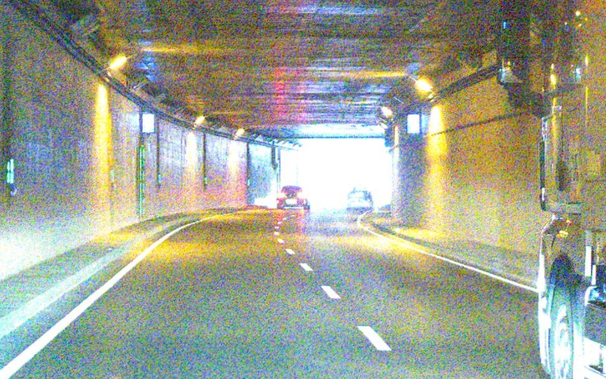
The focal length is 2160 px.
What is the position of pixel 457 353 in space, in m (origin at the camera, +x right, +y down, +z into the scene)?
(1.37, 1.44, 19.12)

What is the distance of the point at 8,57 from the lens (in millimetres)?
25908

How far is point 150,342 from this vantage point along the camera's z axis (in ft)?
65.4

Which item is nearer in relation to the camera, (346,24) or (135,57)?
(346,24)

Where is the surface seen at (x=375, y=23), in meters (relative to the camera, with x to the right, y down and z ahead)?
(1.42, -3.27, 42.88)

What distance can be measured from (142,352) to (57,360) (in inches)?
41.0

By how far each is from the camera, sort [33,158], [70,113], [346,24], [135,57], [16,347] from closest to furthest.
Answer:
[16,347] → [33,158] → [70,113] → [346,24] → [135,57]

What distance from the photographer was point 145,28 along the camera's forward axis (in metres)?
44.0

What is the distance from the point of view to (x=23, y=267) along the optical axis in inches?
1096

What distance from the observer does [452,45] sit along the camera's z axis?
5051 cm

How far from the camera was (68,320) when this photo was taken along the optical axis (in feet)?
73.6

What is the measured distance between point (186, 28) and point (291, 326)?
22.7m

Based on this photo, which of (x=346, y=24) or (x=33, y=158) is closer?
(x=33, y=158)

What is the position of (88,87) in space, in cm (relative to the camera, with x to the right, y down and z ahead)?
(-392, -184, 3937)

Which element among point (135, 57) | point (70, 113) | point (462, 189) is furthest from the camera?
point (462, 189)

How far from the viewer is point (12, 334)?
63.9 ft

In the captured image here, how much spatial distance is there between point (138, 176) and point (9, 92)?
30727 millimetres

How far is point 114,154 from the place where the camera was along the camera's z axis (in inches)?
1828

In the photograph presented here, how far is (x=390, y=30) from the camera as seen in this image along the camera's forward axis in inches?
1768

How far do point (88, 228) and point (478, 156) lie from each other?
19293 millimetres

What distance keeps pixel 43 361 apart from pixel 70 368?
0.71 m

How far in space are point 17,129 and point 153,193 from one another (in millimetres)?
37147
